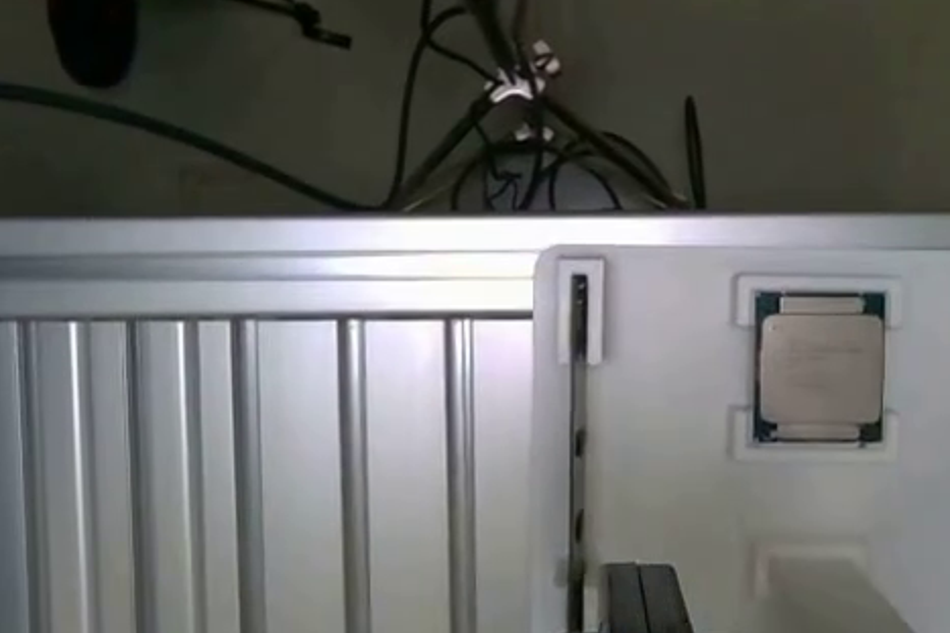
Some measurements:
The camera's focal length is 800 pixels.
Question: How wide is the square silver CPU chip, so I know how far to open the claw? [meters]
Answer: 0.043

